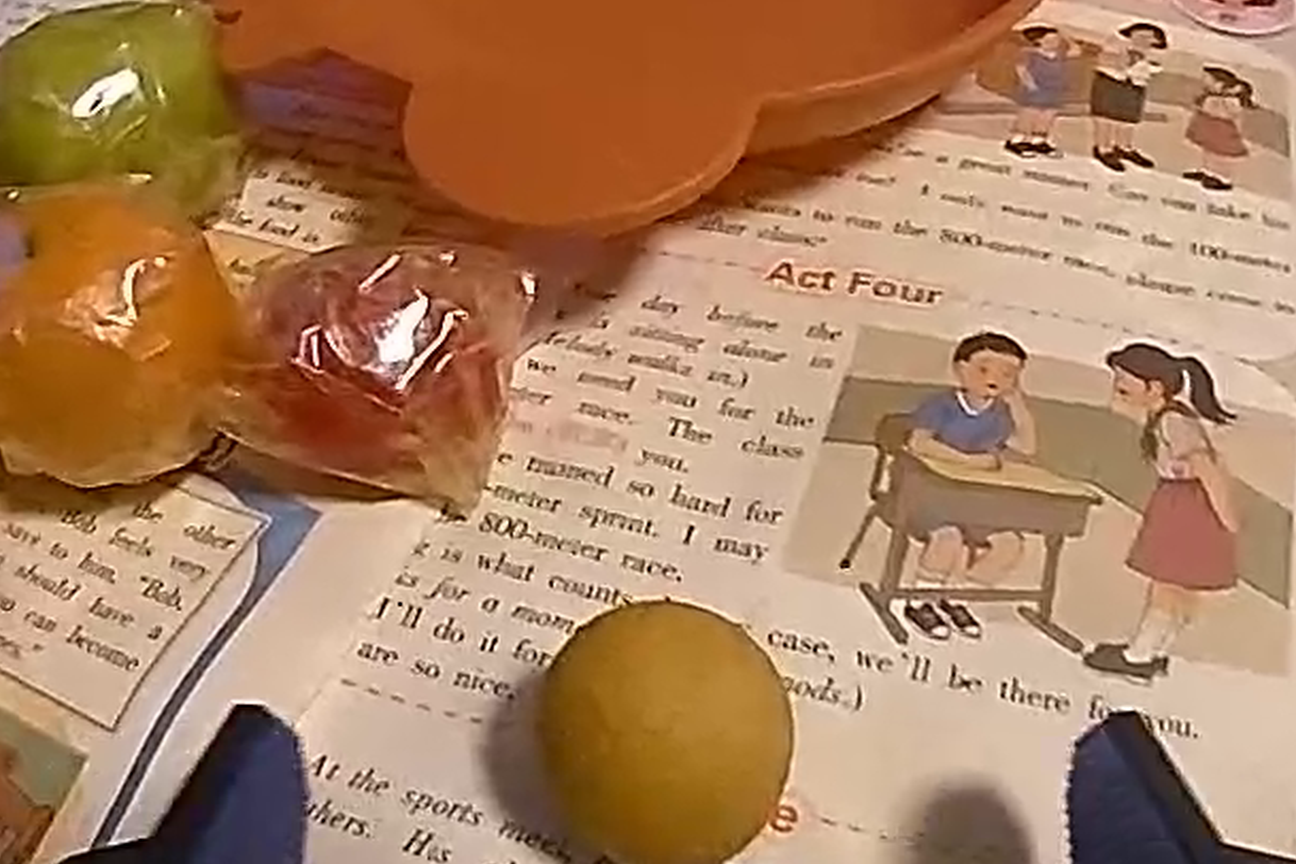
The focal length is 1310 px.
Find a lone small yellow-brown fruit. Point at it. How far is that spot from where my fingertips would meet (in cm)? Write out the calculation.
Where the fingertips would meet: at (694, 763), depth ~ 12.9 cm
Lone small yellow-brown fruit: at (660, 737), depth ~ 11.9 cm
Forward = object depth - fingertip depth = 11.9 - 12.9 = -1.0 cm
Right of the fingertips ~ -0.3 cm
Down from the fingertips ~ -0.5 cm
Straight-line distance = sqrt(forward**2 + right**2 + down**2) = sqrt((-1.0)**2 + (-0.3)**2 + (-0.5)**2) = 1.2 cm
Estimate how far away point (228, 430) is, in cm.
15.6
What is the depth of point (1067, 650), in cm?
14.4
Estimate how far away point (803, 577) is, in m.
0.153
